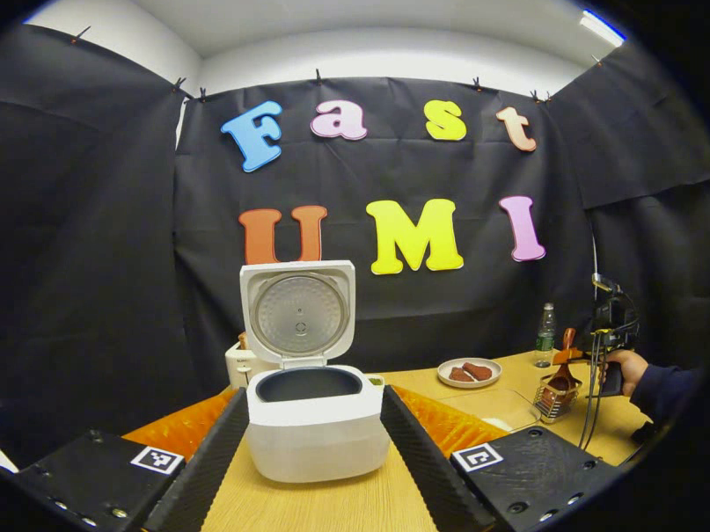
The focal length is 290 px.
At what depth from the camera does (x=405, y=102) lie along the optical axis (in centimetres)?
100.3

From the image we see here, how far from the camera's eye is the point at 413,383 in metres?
0.76

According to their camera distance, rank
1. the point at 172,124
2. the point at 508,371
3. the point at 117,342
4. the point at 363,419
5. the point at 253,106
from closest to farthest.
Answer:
1. the point at 363,419
2. the point at 117,342
3. the point at 508,371
4. the point at 172,124
5. the point at 253,106

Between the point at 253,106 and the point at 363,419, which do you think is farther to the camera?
the point at 253,106

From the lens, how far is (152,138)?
29.36 inches

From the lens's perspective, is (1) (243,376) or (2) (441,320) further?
(2) (441,320)

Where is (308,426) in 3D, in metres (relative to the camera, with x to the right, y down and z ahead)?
(-0.052, 0.224, 0.289)

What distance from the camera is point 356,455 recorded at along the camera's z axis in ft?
1.01

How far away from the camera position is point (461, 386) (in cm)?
67.8

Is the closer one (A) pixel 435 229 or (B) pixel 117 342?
(B) pixel 117 342

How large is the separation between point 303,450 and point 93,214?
888 millimetres

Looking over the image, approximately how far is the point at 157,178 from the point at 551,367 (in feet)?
5.08

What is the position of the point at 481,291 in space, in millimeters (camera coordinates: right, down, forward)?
(479, 106, 977)

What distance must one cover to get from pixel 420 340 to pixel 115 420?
110.5 centimetres

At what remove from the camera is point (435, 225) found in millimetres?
1013

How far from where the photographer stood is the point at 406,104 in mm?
1003

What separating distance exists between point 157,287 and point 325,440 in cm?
80.6

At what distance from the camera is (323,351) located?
22.69 inches

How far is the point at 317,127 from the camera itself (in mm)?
982

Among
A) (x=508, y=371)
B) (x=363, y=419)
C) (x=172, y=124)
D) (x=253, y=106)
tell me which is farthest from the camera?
(x=253, y=106)

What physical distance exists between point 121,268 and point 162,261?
6.58 inches

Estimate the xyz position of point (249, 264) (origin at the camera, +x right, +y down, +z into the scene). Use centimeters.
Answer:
(-37.2, -0.8, 94.1)

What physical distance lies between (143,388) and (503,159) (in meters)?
1.69
